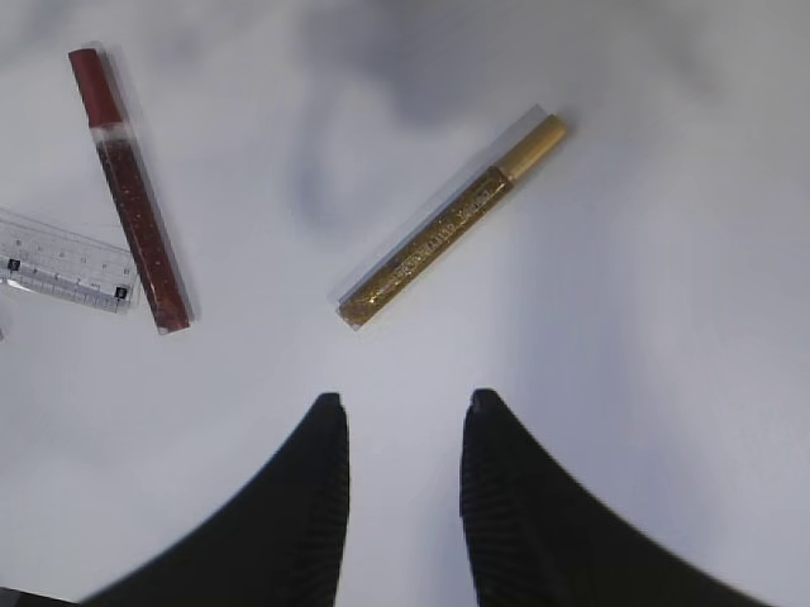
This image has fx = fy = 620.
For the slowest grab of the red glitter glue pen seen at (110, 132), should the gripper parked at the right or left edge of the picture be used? Right.
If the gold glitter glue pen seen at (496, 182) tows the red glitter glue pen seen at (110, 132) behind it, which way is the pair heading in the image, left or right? Right.
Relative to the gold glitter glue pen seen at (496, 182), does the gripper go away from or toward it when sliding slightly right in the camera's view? Toward.
